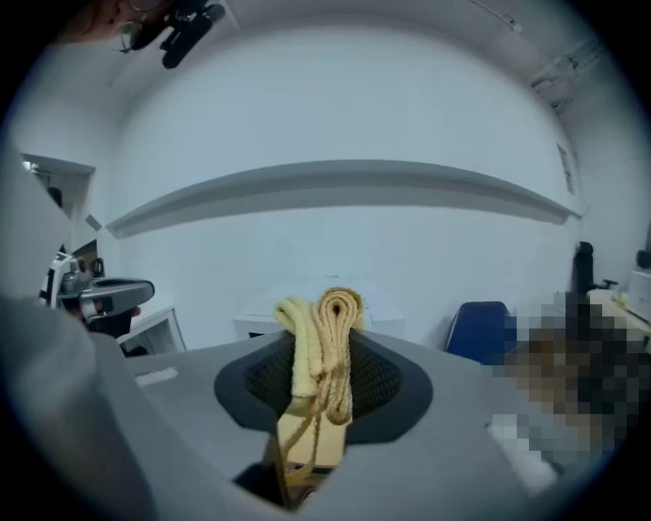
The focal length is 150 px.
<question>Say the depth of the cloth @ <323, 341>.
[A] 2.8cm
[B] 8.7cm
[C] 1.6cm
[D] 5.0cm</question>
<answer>[B]</answer>
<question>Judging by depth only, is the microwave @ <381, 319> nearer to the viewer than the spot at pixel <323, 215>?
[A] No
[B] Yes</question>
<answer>[B]</answer>
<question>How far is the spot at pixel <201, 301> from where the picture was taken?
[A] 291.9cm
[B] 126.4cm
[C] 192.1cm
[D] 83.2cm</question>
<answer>[D]</answer>
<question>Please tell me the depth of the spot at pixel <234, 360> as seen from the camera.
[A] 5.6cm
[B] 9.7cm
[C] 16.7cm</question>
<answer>[A]</answer>
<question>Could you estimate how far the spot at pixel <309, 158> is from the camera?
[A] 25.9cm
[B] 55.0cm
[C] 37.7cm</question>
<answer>[B]</answer>
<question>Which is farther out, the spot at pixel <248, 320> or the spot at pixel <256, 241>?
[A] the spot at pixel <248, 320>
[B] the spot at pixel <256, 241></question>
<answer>[B]</answer>
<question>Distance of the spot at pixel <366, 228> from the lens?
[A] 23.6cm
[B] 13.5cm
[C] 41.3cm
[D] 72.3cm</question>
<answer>[D]</answer>
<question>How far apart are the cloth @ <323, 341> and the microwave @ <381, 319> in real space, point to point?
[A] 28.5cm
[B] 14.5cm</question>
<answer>[A]</answer>
